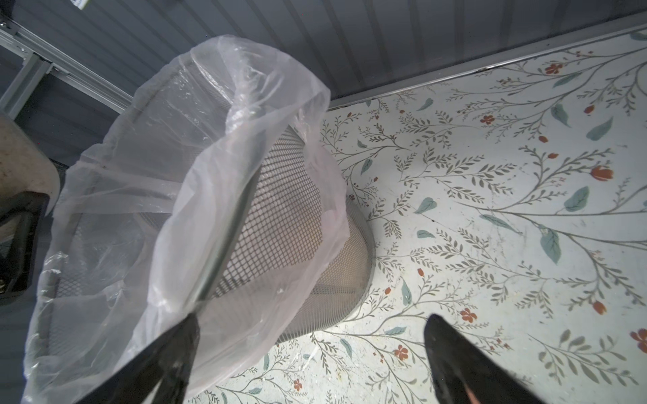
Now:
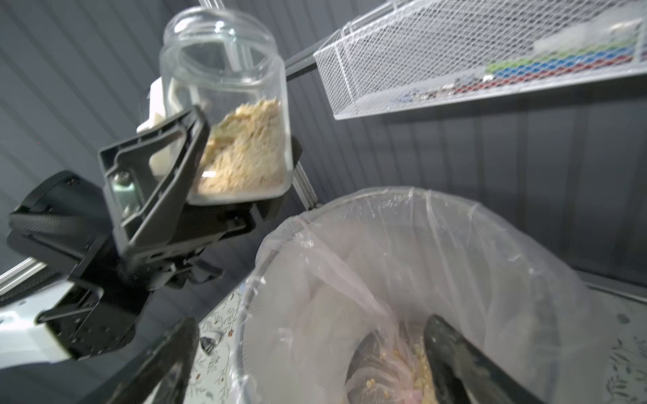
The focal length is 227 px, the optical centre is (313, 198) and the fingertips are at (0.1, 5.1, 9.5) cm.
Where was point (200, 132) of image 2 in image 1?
out of view
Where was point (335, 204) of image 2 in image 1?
[120, 124]
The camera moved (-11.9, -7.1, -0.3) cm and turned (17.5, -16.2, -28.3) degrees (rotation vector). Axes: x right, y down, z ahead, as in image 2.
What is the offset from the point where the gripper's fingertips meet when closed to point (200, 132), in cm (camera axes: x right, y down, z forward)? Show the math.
In image 1: out of view, so can't triangulate
Depth ≈ 11.7 cm
Right of the camera ≈ -5.8 cm
Down from the camera ≈ -3.2 cm
From the fingertips = (right, down, depth) − fingertips = (-5.8, -3.2, 11.7) − (0.1, 5.1, 9.5) = (-5.9, -8.3, 2.2) cm
If I closed now, would that point be between the fingertips? no
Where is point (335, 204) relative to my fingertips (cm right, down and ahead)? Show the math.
In image 1: (120, 124)
Lens distortion: small
Corrected for the turn = (120, 124) rotated by (-17.5, 16.2, 28.3) degrees = (248, 149)
Disparity in x = 248 − 335 = -87 px
Pixels from centre = 248 − 313 = -65 px
Depth = (focal length × move right − pixels from centre × move ahead) / disparity = (227 × (-11.9) − (-65) × (-0.3)) / (-87) = (-2701.3 − 19.5) / (-87) = -2720.8 / (-87) = 31.3 cm
Right of the camera = (x − centre x) × depth / focal length = (335 − 313) × 31.3 / 227 = 3.0 cm
Down from the camera = (y − centre y) × depth / focal length = (204 − 198) × 31.3 / 227 = 0.8 cm
From the fingertips = (right, down, depth) − fingertips = (3.0, 0.8, 31.3) − (0.1, 5.1, 9.5) = (2.9, -4.3, 21.8) cm
If I closed now, would that point be between the fingertips? no
